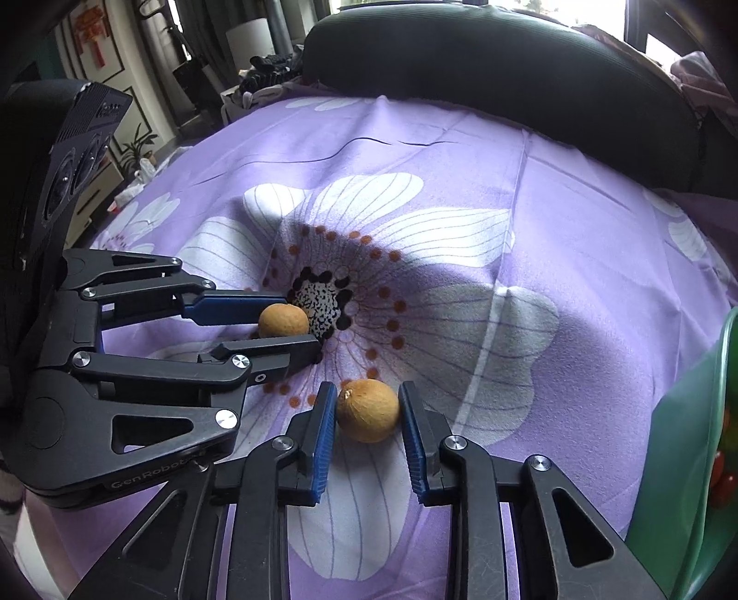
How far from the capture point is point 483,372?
0.109 metres

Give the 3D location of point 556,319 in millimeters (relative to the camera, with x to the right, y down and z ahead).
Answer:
(82, 1, 104)

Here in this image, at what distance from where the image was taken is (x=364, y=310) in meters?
0.135

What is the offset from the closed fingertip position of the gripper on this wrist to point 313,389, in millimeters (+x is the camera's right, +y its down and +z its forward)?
(-27, -1, 3)

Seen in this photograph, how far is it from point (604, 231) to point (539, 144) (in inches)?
6.01

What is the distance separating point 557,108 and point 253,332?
456mm

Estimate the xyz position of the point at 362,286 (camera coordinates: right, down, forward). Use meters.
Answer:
(-0.002, -0.015, 0.137)

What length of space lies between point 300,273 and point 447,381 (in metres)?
0.092

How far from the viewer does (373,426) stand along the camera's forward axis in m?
0.100

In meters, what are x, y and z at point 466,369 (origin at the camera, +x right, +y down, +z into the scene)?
(0.041, 0.022, 0.111)

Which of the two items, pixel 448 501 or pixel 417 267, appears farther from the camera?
pixel 417 267

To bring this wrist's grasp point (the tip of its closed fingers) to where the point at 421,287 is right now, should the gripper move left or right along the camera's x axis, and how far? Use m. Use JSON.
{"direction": "right", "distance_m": 0.023}

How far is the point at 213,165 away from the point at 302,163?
13.8 centimetres

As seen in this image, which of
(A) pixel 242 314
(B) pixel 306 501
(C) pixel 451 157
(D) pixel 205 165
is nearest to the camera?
(B) pixel 306 501

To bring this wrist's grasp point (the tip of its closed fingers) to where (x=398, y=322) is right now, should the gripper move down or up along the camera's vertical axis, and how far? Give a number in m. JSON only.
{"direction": "up", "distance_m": 0.034}

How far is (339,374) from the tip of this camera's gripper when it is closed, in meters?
0.018

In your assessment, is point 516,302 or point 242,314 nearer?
point 516,302

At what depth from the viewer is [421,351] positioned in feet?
0.397

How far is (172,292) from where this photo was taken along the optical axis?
108 mm

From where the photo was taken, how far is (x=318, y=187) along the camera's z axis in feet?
0.586

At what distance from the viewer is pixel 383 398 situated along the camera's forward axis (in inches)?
4.20

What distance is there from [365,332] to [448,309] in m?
0.040

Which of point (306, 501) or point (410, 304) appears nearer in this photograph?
point (306, 501)

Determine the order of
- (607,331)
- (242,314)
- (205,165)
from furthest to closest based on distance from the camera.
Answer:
(205,165) → (242,314) → (607,331)

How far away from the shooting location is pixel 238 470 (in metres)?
0.068

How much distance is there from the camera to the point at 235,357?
100 mm

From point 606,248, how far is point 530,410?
16.0cm
